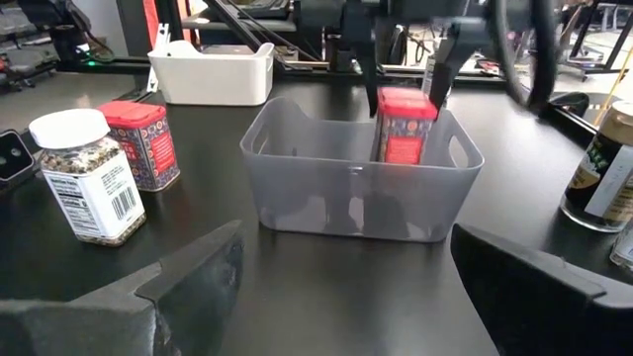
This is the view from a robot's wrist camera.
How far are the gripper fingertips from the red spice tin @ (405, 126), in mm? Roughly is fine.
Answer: 195 mm.
